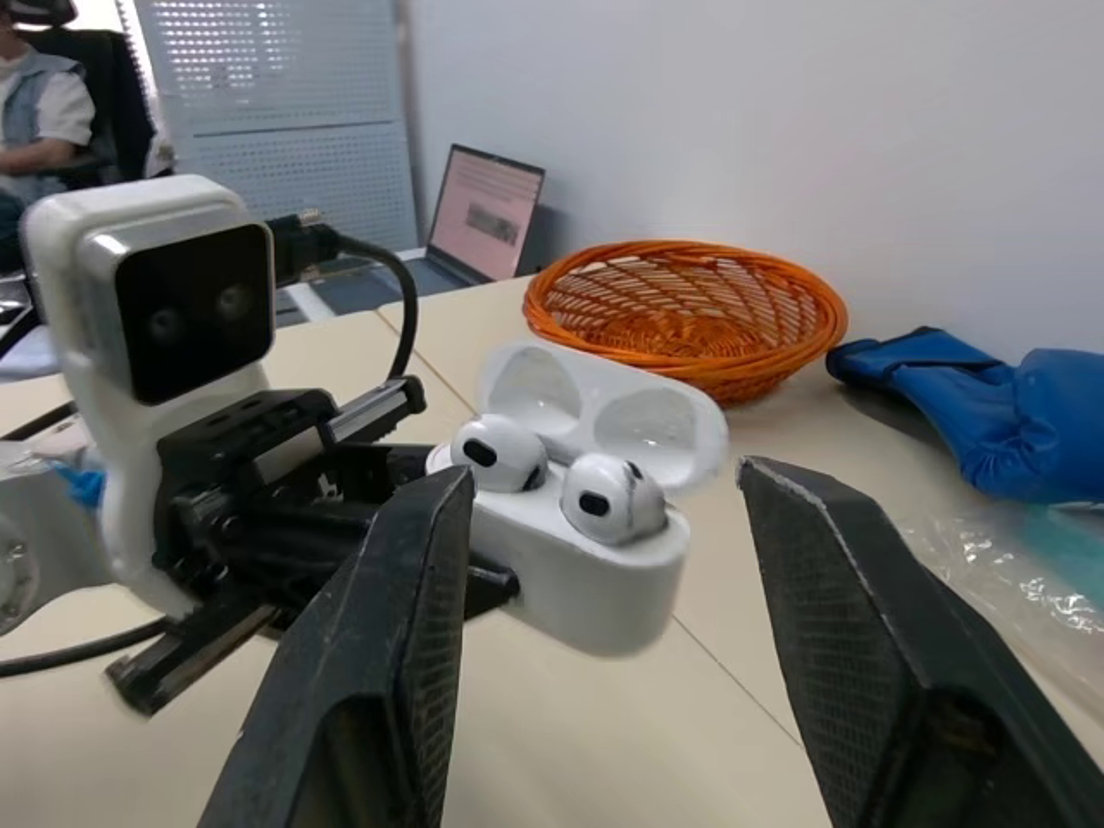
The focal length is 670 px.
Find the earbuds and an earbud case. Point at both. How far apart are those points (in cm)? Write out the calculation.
Earbuds: pixel (499, 452), depth ≈ 14.4 cm
Earbud case: pixel (587, 570), depth ≈ 13.0 cm
Difference in the image plane ≈ 2.8 cm
Depth difference = 14.4 − 13.0 = 1.4 cm
Straight-line distance = √(difference in the image plane² + depth difference²) = √(2.8² + 1.4²) = 3.1 cm
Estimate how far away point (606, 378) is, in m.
0.15
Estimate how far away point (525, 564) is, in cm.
13.9
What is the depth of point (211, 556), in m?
0.17
